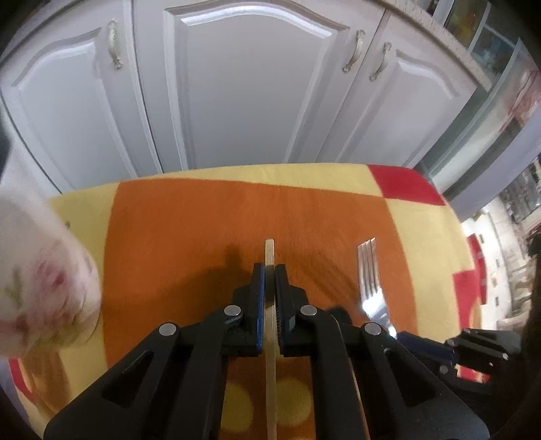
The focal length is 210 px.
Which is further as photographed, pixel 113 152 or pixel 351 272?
pixel 113 152

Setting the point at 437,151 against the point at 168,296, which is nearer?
the point at 168,296

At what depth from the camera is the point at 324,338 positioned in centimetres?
6.1

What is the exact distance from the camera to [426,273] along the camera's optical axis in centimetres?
16.5

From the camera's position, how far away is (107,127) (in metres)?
0.346

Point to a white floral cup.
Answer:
[44,284]

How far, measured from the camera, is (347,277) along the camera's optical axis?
151 millimetres

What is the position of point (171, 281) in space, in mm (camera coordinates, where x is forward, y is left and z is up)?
(128, 66, -41)

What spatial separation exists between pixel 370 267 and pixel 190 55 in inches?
16.43

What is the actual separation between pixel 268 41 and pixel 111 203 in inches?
14.03

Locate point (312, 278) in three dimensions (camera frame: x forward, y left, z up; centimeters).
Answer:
(14.6, -3.3, -4.1)

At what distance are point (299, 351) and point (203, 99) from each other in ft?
1.463

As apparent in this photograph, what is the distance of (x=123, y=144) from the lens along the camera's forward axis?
409mm

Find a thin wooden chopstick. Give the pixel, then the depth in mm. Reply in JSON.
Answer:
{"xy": [269, 250], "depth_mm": 130}

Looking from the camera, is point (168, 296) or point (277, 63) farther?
point (277, 63)

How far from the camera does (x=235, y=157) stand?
54.3cm

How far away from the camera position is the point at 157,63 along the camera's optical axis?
0.261 m

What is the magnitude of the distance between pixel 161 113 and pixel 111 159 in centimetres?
22.0

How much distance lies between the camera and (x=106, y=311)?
0.349ft
